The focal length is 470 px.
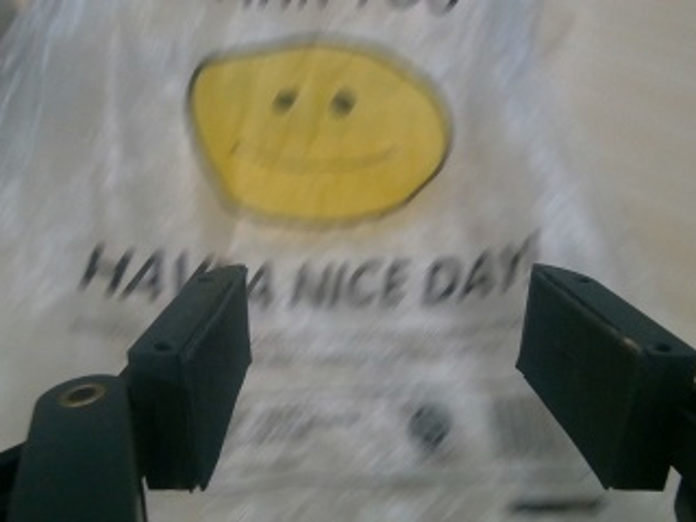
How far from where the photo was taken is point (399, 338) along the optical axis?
0.477 ft

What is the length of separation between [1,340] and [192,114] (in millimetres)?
99

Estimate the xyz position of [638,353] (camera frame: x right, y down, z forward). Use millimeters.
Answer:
(42, 13, 68)

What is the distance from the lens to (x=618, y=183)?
0.565 feet

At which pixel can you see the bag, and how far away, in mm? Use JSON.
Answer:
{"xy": [318, 218], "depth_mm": 161}

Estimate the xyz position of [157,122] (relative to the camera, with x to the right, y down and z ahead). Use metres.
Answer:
(-0.071, -0.052, 0.175)

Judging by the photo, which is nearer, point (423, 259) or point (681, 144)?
point (423, 259)

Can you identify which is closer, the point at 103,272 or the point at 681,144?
the point at 103,272

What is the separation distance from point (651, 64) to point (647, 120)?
32 millimetres

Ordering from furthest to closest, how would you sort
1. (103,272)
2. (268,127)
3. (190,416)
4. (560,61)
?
(560,61)
(268,127)
(103,272)
(190,416)

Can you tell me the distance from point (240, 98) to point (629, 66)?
16.1 centimetres

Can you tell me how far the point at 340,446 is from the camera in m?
0.131

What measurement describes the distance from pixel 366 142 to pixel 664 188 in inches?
4.34

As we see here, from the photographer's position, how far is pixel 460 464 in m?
0.131

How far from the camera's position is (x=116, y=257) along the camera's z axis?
0.151 metres

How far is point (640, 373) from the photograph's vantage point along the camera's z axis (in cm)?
6.8

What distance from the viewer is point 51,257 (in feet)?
0.494

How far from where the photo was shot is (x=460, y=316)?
0.149 meters
